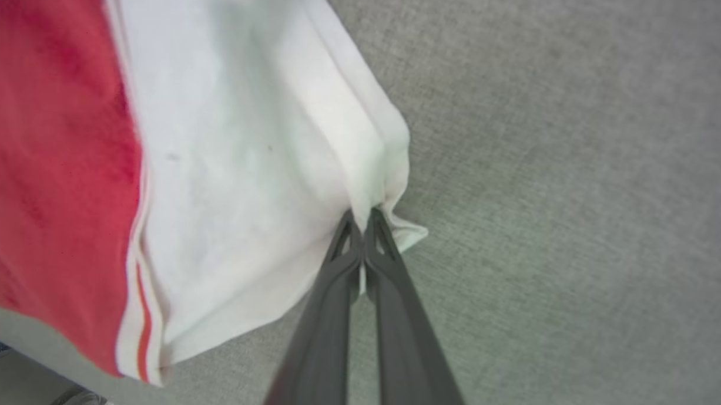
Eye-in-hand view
Question: Find out if point (x=596, y=215) is farther than 55 mm from the camera
Reply YES or NO.
Answer: YES

Question: Find out if point (x=538, y=401) is farther than 200 mm from the camera
Reply YES or NO.
Answer: NO

Question: Find out if point (x=398, y=113) is farther than 200 mm from the camera
Reply YES or NO.
Answer: NO

Question: Find out if point (x=624, y=143) is farther than 200 mm from the camera
Reply YES or NO.
Answer: NO

Question: Find out if point (x=379, y=57) is farther than 200 mm from the camera
Reply YES or NO.
Answer: NO

Question: Find out if point (x=633, y=317) is farther than 52 mm from the camera
Reply YES or NO.
Answer: YES

Question: What's the range from the camera to point (x=484, y=169)?
Answer: 95 mm

Question: How far apart are point (x=538, y=401) and point (x=633, y=317) in real space, point to point?
Answer: 49 mm

